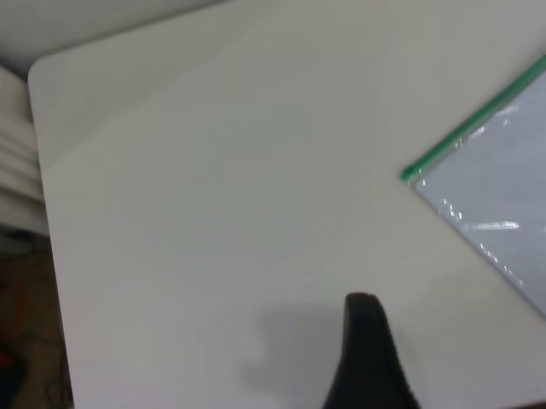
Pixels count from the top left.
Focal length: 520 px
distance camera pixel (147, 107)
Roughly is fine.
about 0.66m
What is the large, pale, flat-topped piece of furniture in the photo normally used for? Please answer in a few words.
Placing objects on
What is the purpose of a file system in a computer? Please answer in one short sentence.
A file system organises how data is stored on and retrieved from a storage device.
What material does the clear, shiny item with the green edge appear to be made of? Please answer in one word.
Plastic
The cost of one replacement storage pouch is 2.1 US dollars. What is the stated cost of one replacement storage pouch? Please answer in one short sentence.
The stated cost of one replacement storage pouch is 2.1 US dollars.
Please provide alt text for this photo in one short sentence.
A clear item with a green edge lies on a pale tabletop, with a dark object in the foreground.
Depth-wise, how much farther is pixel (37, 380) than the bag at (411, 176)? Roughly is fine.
about 0.88m
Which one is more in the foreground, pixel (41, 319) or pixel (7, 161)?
pixel (7, 161)
